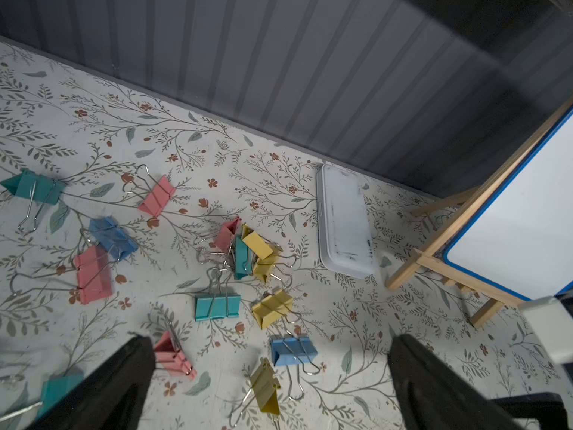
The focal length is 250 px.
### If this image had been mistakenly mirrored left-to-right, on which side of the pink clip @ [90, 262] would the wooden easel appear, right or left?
left

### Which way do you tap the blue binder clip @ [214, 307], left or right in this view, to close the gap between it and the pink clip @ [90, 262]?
left

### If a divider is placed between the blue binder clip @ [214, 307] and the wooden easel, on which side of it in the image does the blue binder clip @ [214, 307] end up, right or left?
left

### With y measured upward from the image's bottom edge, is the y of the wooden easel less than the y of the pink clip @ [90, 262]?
no

